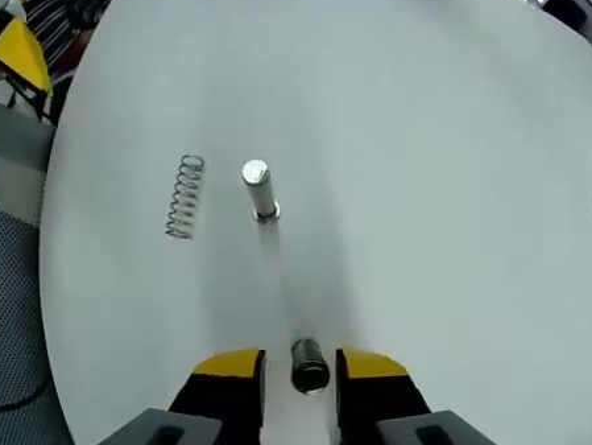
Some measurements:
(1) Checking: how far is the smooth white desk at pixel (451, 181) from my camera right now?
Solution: around 7.2 in
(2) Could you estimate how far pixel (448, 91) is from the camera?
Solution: around 8.1 in
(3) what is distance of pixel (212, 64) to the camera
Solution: around 8.1 in
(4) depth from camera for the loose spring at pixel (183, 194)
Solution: around 6.9 in
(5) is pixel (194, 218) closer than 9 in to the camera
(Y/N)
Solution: Y
